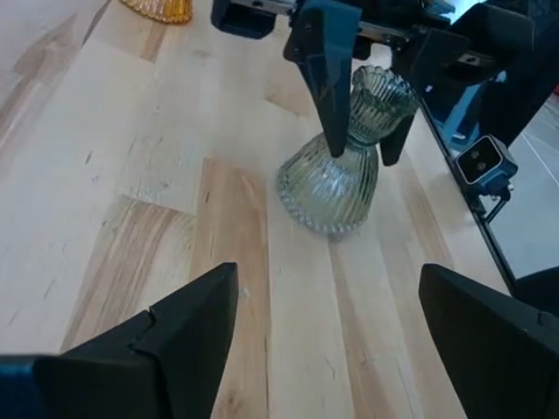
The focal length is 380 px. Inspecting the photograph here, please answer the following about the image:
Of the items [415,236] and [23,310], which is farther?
[415,236]

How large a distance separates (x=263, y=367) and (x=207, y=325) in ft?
0.349

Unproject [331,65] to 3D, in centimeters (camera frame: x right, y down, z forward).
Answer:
(2.8, -7.8, 20.3)

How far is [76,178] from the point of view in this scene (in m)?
0.189

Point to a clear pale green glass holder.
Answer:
(337, 169)

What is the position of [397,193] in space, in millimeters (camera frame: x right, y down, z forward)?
(103, -14, 326)

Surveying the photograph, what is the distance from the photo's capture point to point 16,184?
17.4cm

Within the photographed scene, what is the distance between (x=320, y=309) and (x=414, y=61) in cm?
15.1

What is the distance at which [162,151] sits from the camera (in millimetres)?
227

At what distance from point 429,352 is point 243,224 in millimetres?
140

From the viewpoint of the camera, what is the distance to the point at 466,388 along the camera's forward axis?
8.1cm

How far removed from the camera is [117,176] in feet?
0.662

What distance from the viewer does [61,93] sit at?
8.59 inches

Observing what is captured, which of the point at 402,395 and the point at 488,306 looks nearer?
the point at 488,306

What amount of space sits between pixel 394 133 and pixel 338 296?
0.330 ft

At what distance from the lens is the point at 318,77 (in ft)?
0.699

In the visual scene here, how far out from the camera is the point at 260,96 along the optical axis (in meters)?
0.316

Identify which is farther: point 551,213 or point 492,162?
point 551,213
